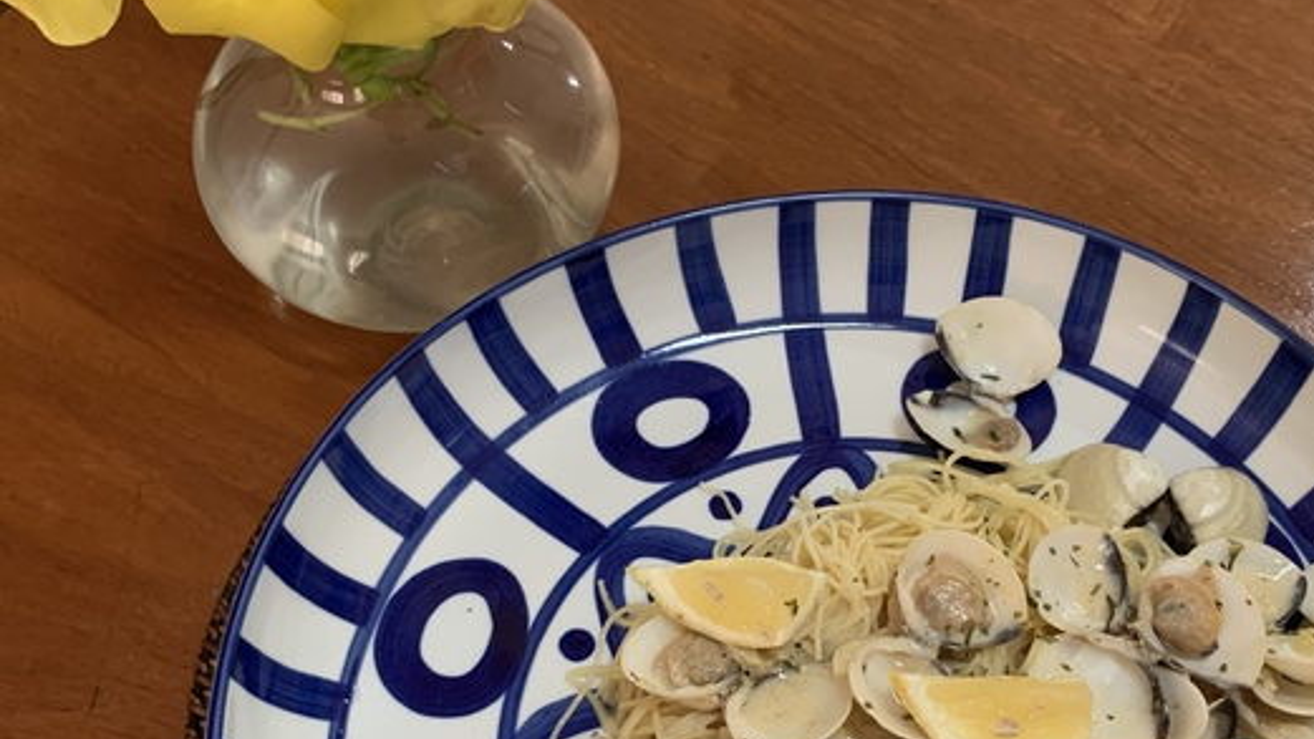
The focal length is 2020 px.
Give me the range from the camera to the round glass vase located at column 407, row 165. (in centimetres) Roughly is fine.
57 centimetres.

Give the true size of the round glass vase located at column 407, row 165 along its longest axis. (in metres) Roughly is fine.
0.12 metres.

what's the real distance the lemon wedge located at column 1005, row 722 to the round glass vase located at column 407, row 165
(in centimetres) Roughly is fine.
23 centimetres.

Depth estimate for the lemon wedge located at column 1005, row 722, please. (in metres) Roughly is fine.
0.52 metres.

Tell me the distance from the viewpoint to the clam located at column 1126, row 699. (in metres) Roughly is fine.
0.55 metres.

